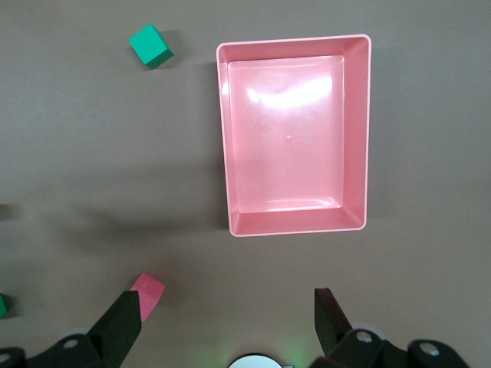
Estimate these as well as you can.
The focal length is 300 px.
Prompt: need width of the green cube seen at <149, 44>
A rough figure will do.
Response: 5 cm

